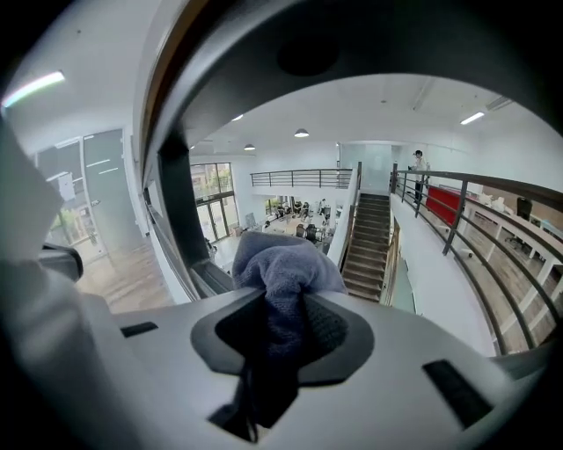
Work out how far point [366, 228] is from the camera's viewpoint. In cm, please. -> Roughly 414.7 cm.
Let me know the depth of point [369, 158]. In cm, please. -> It's 574.2 cm away.
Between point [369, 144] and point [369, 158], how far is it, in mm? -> Approximately 749 mm.
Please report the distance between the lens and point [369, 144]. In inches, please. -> I'd estimate 219.0 in.
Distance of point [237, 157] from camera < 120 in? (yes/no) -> no
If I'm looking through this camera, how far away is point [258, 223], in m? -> Its depth is about 9.543 m.
